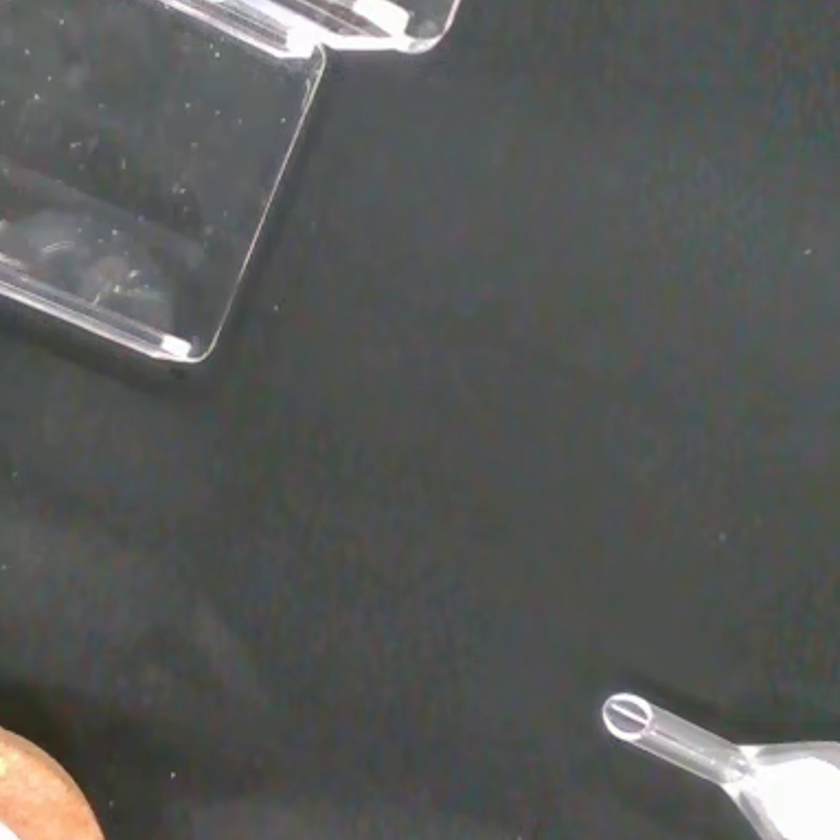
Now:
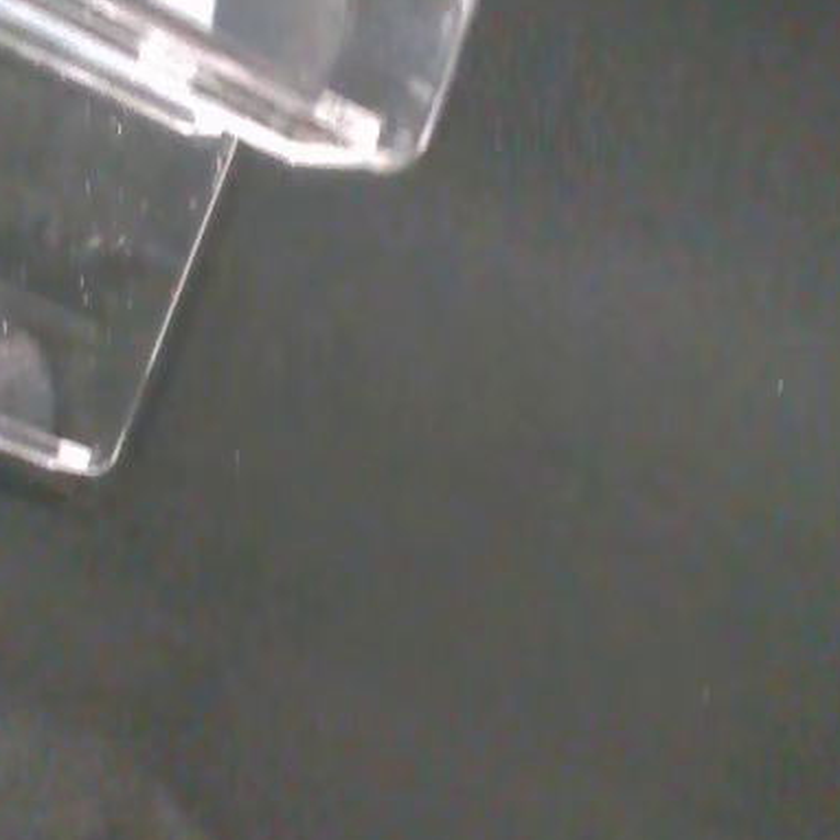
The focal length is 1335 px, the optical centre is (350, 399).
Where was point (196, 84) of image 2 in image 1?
out of view
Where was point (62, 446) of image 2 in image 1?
[165, 339]
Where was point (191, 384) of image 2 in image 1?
[281, 288]
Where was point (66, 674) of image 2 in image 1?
[170, 542]
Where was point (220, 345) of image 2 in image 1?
[307, 253]
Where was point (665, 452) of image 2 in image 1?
[728, 356]
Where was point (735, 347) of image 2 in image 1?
[801, 258]
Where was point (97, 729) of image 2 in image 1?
[197, 591]
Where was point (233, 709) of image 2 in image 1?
[317, 578]
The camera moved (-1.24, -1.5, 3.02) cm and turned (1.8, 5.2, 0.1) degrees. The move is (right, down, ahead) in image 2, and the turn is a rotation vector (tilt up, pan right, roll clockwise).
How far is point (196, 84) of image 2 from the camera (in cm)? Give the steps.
Same point in image 1: out of view, so can't triangulate
Depth ≈ 14.8 cm
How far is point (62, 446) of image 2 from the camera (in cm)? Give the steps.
Same point in image 1: (165, 339)
Lens distortion: small
Without the rotation = (165, 339) rotated by (-1.8, -5.2, -0.1) degrees = (40, 381)
Shift in y = 381 − 446 = -65 px
Pixels from centre = 381 − 399 = -18 px
Depth = (focal length × move down − pixels from centre × move ahead) / shift = (1335 × (-1.5) − (-18) × 3.02) / (-65) = (-2002.5 − (-54.36)) / (-65) = -1948.14 / (-65) = 30.0 cm
